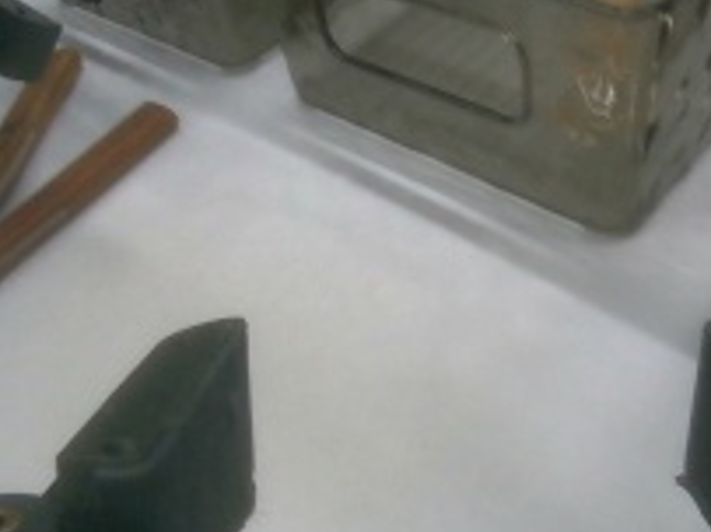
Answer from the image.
**Check: the surface at (351, 204) nearer than 100 millimeters to camera?**
no

**Give me the range from the camera to the surface at (337, 71). I need it in mm. Number only.**
277

**Tell me the distance from the viewpoint to the surface at (162, 271). I need it in mm. Number only.**
260

**How much distance lies between the surface at (169, 166) and the surface at (313, 253), point to point in mm? Number only.**
81

